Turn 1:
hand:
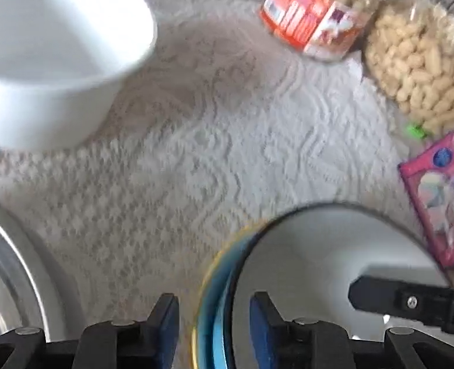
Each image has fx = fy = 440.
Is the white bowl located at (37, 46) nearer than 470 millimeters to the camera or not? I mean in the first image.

yes

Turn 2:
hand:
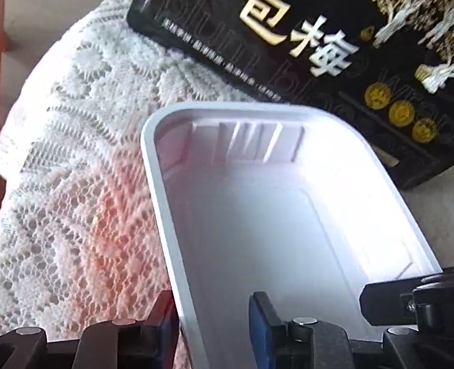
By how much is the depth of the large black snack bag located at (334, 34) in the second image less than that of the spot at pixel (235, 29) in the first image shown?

225 millimeters

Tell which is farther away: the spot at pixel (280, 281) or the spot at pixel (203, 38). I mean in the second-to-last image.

the spot at pixel (203, 38)

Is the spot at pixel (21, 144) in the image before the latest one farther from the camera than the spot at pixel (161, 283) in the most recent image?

yes

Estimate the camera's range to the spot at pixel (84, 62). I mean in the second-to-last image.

318 millimeters

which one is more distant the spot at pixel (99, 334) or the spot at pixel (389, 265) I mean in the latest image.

the spot at pixel (389, 265)

